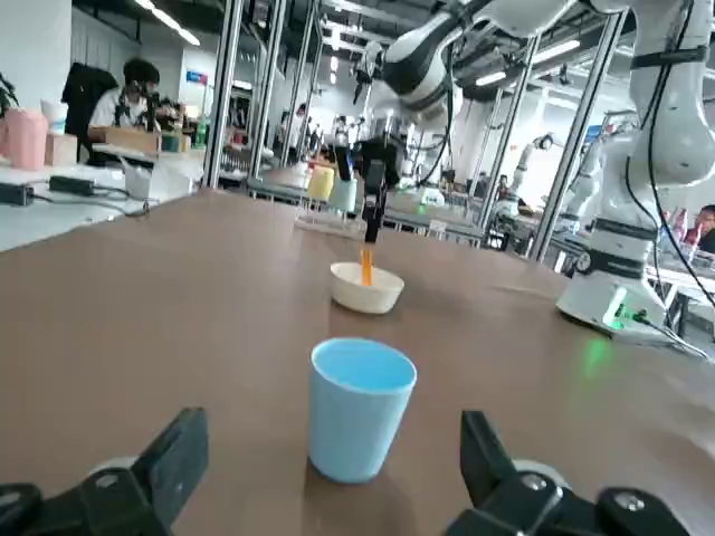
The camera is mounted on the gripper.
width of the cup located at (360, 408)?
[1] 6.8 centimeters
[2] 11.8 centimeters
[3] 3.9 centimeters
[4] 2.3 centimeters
[1]
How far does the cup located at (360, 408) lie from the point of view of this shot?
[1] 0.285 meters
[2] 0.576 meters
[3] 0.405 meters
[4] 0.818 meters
[1]
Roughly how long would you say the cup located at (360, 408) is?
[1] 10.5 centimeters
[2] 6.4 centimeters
[1]
